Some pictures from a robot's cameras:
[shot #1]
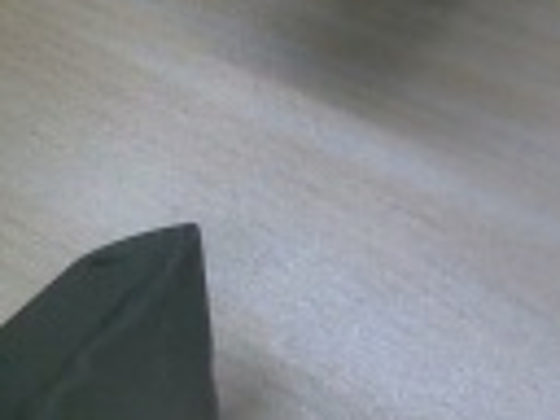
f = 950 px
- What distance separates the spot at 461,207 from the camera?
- Looks like 11.6 centimeters.
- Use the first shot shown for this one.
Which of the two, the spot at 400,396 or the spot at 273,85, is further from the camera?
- That would be the spot at 273,85.
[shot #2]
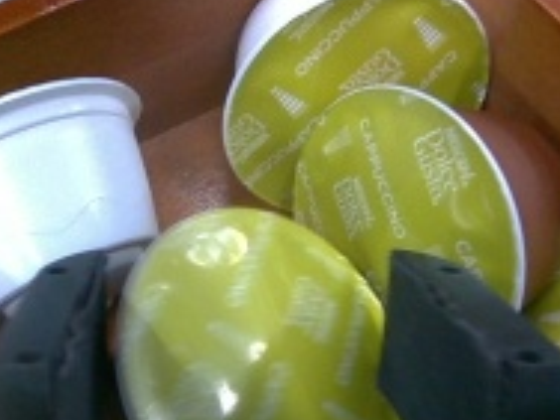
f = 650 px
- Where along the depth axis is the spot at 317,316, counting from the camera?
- About 8.8 centimeters from the camera.
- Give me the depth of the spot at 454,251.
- Approximately 11.0 centimeters.
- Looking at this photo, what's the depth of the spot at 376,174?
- Depth: 11.9 centimeters.
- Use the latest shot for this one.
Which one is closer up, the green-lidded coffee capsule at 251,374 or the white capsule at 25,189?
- The green-lidded coffee capsule, it seems.
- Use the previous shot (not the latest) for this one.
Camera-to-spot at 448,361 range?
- 10.7 centimeters from the camera.
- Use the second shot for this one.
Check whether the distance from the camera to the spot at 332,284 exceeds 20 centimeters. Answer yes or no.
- no
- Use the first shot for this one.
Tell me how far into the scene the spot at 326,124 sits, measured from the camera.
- It's roughly 12.5 centimeters from the lens.
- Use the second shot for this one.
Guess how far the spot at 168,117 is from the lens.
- The spot at 168,117 sits about 15.6 centimeters away.
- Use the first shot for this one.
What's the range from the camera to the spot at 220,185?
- The depth is 12.4 centimeters.
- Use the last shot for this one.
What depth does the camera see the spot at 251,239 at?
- Its depth is about 9.1 centimeters.
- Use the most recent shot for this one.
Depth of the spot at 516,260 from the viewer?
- 10.5 centimeters.
